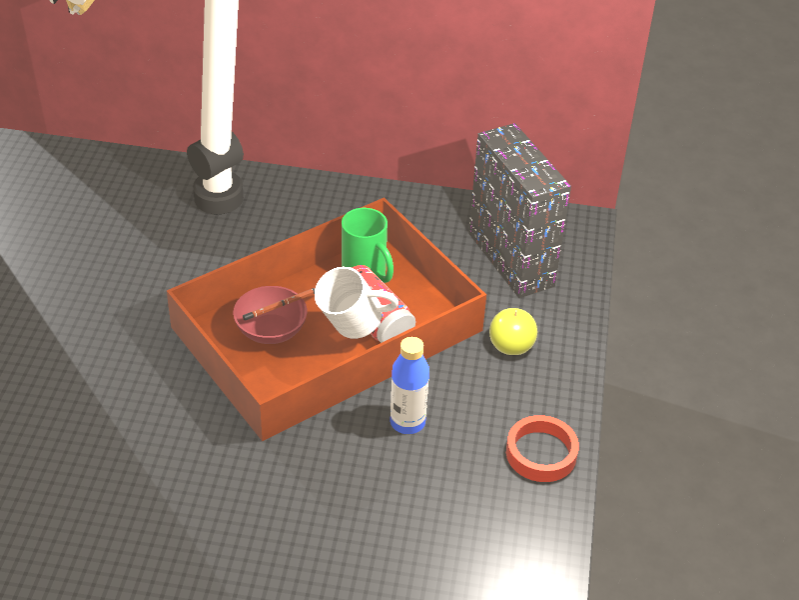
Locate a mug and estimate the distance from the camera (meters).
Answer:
[367, 242], 1.915 meters

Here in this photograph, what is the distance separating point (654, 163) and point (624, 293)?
48.9cm

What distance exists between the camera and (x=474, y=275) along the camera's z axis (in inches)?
79.27

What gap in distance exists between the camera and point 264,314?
1.926 m

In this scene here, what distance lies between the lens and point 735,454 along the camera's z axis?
2.582m

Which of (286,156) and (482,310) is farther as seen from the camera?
(286,156)

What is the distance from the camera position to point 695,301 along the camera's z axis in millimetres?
2891

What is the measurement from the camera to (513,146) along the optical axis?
6.302 feet

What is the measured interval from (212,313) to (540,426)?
0.519m

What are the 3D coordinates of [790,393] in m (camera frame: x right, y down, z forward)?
(0.815, 0.195, 2.703)

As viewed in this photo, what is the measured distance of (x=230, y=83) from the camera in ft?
6.315

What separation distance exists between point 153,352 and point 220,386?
0.405 feet

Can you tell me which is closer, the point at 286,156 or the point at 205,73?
the point at 205,73

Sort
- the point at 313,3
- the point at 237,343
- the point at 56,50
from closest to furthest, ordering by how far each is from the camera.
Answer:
the point at 237,343 < the point at 313,3 < the point at 56,50

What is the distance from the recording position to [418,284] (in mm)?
1990

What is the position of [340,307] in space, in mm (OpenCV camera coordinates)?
(-86, 11, 1876)

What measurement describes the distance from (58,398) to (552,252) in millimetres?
747

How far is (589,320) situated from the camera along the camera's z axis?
195.1 centimetres
